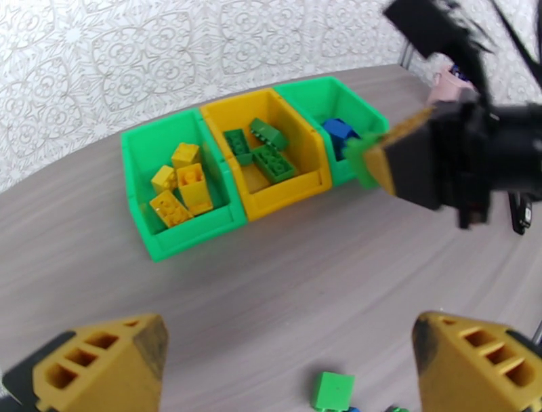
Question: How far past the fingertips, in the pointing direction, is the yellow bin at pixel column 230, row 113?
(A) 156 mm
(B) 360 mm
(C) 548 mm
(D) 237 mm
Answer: B

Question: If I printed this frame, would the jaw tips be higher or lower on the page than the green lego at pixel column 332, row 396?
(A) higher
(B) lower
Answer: A

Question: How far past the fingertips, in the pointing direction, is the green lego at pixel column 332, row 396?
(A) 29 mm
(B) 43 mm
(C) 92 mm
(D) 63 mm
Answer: B

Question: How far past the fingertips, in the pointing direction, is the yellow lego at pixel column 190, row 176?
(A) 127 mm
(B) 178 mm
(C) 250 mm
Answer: C

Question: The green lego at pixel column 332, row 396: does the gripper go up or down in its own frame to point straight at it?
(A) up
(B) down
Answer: B

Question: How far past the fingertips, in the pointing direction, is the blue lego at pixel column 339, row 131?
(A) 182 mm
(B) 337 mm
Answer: B

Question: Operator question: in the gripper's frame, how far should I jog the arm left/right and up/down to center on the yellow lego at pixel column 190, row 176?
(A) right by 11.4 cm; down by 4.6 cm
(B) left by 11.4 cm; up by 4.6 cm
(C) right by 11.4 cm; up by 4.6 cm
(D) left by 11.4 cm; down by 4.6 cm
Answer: D

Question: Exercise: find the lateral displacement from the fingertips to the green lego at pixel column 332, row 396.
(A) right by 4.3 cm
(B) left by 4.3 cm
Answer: A

